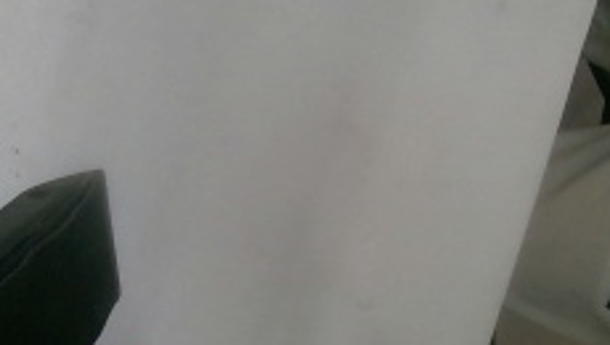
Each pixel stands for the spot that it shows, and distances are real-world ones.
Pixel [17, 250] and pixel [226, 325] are 207 mm apart.
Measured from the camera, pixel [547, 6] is 252 mm away.
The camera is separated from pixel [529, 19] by 253 mm.
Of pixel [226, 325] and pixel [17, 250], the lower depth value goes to pixel [17, 250].
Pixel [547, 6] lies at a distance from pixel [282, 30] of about 117 mm.
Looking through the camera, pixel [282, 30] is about 255 mm away.
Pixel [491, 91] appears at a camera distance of 256 mm.
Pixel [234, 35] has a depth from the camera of 256 mm.
